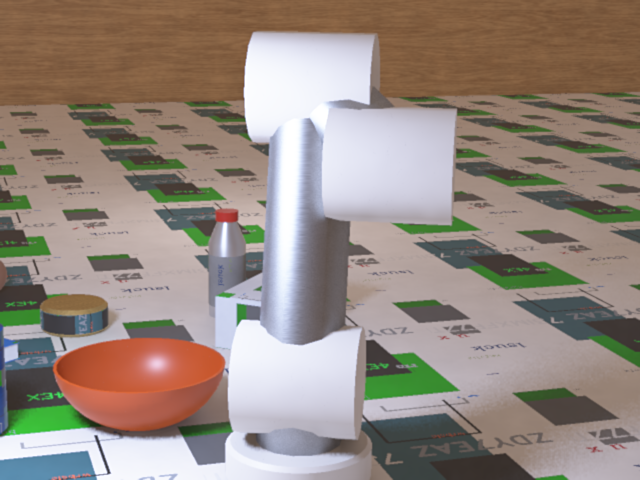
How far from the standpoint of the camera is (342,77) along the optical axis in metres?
1.067

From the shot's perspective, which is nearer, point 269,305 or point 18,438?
point 269,305

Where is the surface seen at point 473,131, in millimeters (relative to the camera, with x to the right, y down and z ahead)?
(427, -302, 3397)

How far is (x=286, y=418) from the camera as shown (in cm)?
106.7

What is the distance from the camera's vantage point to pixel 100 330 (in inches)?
60.50

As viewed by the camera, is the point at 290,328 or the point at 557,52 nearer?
the point at 290,328

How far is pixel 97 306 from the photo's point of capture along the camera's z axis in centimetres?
153.3

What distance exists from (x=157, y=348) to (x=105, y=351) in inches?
2.21

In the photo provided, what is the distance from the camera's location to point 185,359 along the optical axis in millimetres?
1321

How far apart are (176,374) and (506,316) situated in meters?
0.518

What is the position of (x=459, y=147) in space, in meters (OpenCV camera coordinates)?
(0.354, -0.235, 3.105)

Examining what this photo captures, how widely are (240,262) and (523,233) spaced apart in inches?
27.92

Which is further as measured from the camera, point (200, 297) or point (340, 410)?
point (200, 297)

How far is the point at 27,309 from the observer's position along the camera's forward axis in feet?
5.378

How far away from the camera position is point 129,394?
1166 millimetres

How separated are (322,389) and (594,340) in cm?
59.6

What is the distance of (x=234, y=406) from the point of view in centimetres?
106.9

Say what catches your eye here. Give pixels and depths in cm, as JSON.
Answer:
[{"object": "bowl", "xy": [139, 375], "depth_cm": 132.3}, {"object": "can", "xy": [74, 315], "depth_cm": 151.1}]
